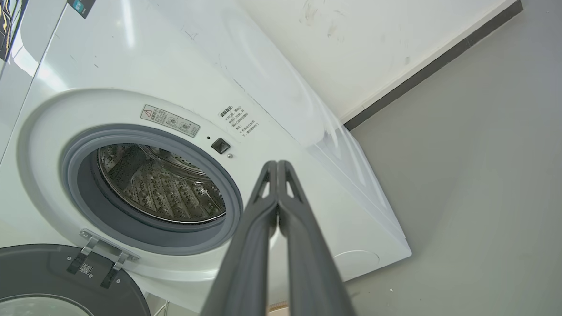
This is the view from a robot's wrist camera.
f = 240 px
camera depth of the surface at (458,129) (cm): 66
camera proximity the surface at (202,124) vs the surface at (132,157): surface at (202,124)
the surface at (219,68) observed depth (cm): 28
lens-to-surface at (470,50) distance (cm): 80
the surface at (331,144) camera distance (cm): 51
